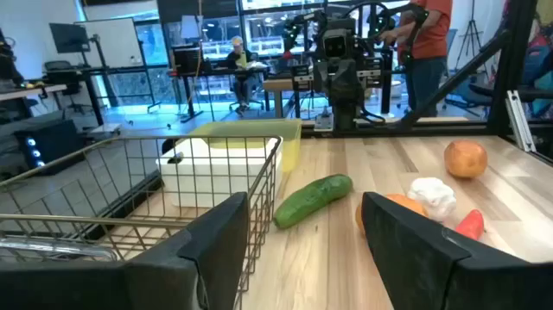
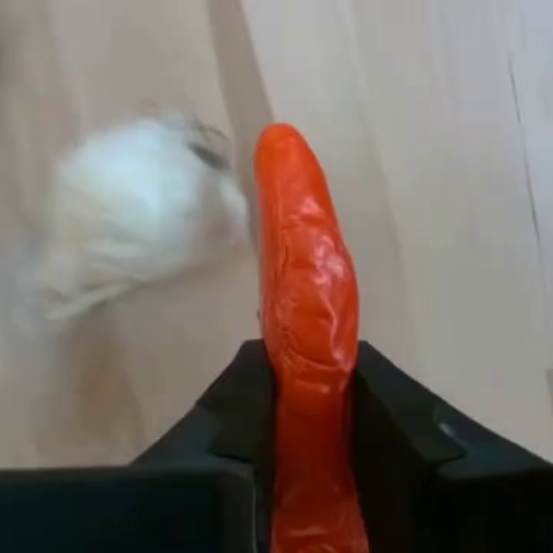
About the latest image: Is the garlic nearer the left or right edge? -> left
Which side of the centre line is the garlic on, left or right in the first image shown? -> right
